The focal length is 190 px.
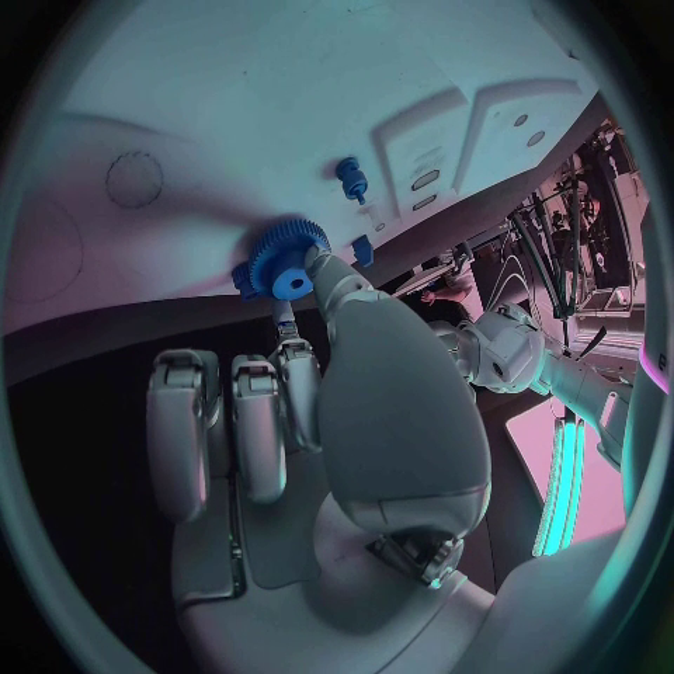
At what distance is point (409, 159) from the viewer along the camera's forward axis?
0.090m

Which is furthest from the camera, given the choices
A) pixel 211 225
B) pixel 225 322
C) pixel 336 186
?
pixel 225 322

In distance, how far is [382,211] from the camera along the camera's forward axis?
0.156 metres

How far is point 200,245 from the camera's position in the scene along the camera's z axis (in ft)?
0.301

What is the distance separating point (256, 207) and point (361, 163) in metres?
0.064

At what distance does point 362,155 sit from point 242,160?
6.4 centimetres

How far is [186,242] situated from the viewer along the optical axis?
0.270 ft

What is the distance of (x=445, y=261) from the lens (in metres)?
1.367

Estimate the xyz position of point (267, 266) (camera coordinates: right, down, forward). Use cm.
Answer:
(-4.5, -4.0, 12.6)

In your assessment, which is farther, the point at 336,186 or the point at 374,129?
the point at 336,186

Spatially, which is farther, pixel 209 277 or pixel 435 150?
pixel 209 277

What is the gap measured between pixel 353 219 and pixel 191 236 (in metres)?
0.125

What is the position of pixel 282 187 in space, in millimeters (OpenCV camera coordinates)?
(-26, -64, 88)

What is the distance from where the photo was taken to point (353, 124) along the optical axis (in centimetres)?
6.6

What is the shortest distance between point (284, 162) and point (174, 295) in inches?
4.63

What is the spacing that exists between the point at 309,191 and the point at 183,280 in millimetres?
101

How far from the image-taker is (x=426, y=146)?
81 mm

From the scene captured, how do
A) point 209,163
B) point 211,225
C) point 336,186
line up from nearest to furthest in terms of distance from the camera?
point 209,163 → point 211,225 → point 336,186

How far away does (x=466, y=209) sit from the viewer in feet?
0.764

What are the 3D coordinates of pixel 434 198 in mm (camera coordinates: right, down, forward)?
(101, -109, 152)

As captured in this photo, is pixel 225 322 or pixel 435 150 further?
pixel 225 322

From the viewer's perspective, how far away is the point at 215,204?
0.074 metres

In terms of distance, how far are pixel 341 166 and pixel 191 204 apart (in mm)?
78
